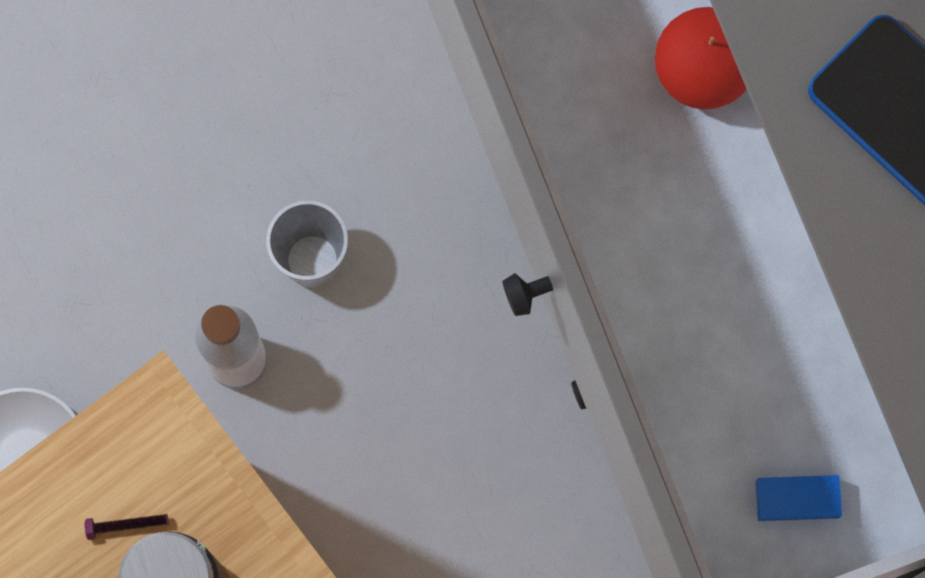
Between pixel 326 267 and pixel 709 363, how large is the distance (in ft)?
1.935

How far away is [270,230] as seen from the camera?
207.8 centimetres

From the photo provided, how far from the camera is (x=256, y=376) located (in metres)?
2.104

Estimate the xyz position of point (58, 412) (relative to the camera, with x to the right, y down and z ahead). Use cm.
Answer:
(-34.1, 10.4, 210.4)

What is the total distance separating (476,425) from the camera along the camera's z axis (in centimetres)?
211.9

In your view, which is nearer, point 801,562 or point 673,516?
point 673,516

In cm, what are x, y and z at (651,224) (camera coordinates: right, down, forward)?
(12.5, -4.3, 165.0)

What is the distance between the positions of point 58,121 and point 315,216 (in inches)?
10.00

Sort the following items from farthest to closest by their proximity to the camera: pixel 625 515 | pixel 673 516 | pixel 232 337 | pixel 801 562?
1. pixel 625 515
2. pixel 232 337
3. pixel 801 562
4. pixel 673 516

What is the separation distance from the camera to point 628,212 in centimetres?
165.2

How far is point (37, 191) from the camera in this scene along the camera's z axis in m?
2.165

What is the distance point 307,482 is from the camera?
2.109 m

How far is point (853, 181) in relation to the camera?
149.3cm

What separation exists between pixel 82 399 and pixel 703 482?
27.67 inches

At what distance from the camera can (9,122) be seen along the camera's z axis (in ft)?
7.148

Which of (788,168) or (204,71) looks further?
(204,71)

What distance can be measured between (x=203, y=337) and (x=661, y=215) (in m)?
0.497
